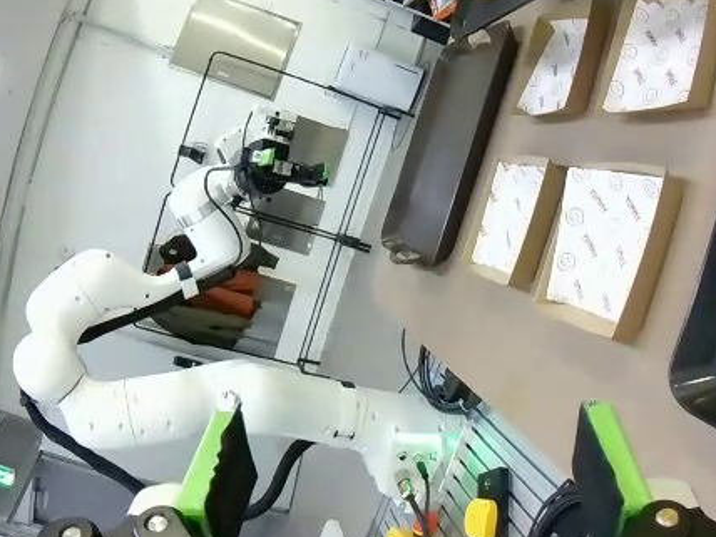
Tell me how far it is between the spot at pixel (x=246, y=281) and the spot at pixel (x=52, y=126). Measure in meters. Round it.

Approximately 1.7 m.

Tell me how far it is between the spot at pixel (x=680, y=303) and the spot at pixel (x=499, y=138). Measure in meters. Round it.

Approximately 0.4 m.

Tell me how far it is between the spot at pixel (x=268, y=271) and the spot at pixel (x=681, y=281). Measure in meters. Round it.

Approximately 3.9 m.

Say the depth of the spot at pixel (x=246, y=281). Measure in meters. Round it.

Approximately 4.1 m.

